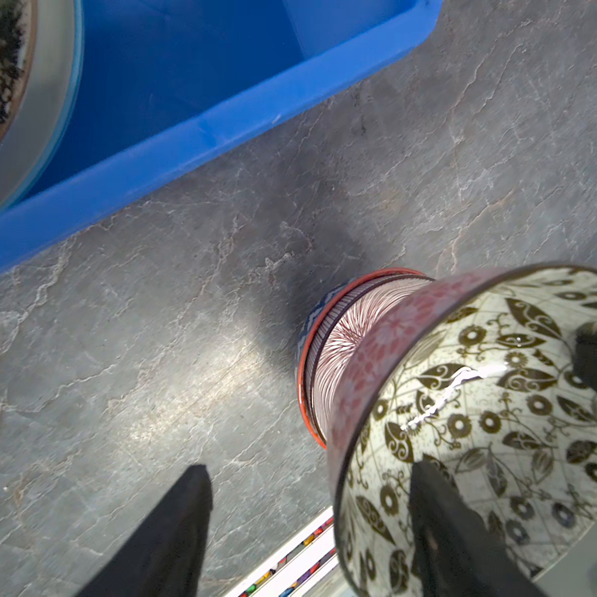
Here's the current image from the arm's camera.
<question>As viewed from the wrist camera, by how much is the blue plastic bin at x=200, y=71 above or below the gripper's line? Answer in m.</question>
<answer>0.107 m up.</answer>
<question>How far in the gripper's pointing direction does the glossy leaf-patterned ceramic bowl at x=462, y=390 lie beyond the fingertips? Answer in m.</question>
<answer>0.056 m.</answer>
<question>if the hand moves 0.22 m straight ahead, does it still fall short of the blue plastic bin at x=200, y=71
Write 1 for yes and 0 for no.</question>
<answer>0</answer>
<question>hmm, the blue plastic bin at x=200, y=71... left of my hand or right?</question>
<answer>Left.</answer>
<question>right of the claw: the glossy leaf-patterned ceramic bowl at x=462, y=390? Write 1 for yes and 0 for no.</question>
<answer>1</answer>
